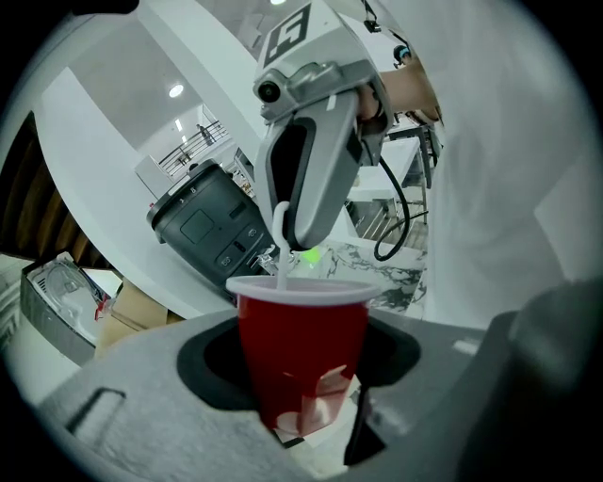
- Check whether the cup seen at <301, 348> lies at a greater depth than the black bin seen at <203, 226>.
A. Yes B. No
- B
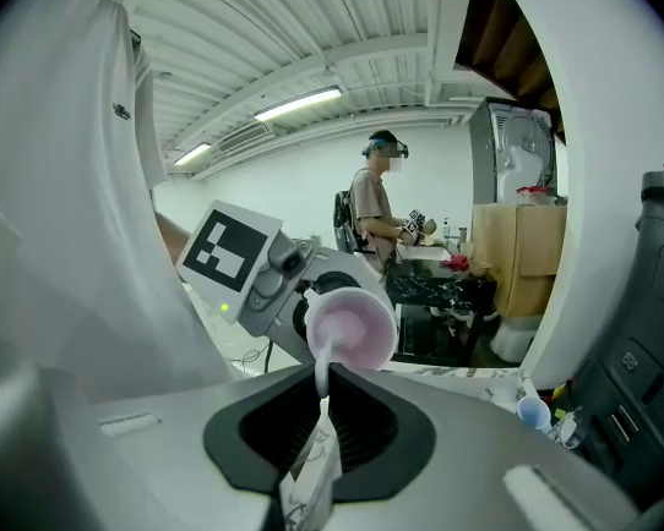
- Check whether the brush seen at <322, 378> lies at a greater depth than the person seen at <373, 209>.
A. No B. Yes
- A
